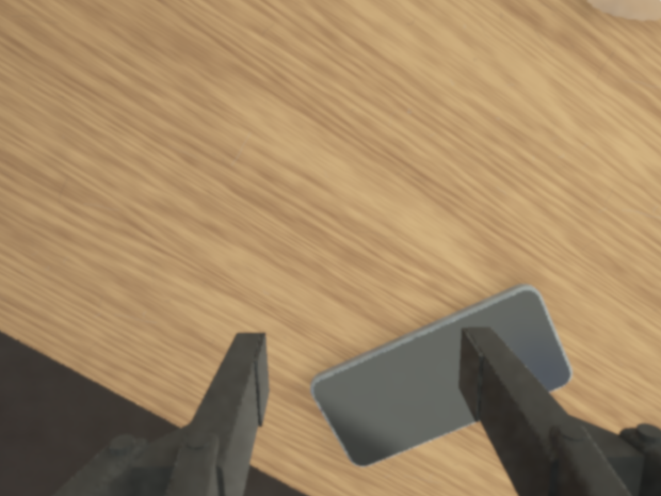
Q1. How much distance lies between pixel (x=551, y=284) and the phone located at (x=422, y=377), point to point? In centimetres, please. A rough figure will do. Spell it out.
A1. ten centimetres

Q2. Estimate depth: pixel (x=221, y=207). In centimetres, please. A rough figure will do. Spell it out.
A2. twenty-eight centimetres

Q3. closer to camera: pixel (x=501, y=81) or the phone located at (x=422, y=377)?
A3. pixel (x=501, y=81)

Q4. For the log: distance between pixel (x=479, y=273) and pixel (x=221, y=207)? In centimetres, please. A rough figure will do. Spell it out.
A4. sixteen centimetres

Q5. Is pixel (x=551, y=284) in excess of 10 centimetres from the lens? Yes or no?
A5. yes

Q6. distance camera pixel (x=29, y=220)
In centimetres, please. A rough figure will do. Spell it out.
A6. twenty-eight centimetres

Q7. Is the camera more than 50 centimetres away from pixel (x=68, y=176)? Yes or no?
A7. no

